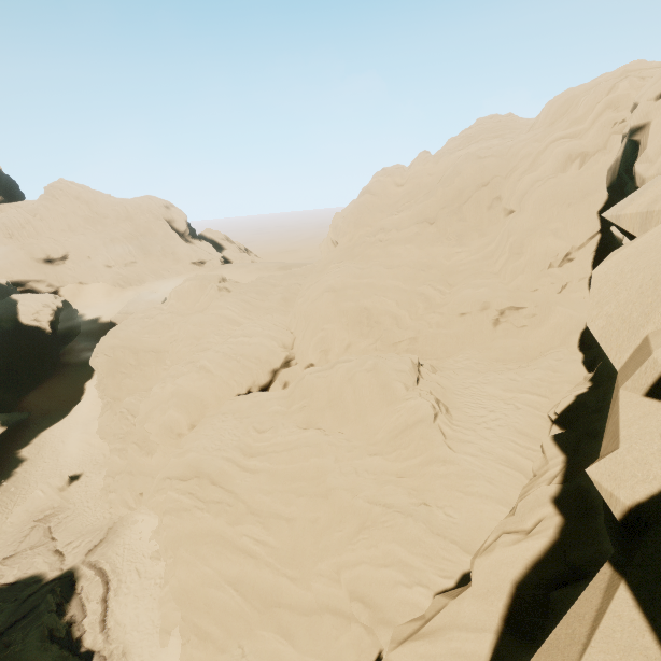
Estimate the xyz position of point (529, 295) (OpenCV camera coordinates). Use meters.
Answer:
(11.87, -2.08, 20.53)

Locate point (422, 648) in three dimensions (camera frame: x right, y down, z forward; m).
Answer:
(1.68, 5.79, 6.22)

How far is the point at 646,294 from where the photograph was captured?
320cm

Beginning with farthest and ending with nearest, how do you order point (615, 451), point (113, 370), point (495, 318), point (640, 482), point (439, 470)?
point (113, 370) → point (495, 318) → point (439, 470) → point (615, 451) → point (640, 482)

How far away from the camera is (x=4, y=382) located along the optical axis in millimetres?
46260

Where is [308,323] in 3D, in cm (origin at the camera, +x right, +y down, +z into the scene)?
(-170, -53, 2656)

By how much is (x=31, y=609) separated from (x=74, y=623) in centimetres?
359

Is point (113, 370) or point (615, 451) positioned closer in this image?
point (615, 451)

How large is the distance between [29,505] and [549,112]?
171ft

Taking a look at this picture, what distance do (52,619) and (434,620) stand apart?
28.4 m

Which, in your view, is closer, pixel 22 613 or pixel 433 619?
pixel 433 619

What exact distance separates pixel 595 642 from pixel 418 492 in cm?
1303

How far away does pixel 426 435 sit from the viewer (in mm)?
14624

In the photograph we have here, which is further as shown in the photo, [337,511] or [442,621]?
[337,511]

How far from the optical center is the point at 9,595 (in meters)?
23.9

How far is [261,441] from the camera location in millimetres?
20154

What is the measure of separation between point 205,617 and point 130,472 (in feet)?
58.3

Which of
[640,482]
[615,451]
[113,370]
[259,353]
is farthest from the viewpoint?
[113,370]

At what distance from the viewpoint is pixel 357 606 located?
1234 centimetres

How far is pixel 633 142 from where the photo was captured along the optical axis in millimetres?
11963

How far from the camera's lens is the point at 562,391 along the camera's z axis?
16.8 m

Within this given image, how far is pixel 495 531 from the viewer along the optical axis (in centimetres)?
741

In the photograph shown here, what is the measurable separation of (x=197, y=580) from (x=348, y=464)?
9.73m
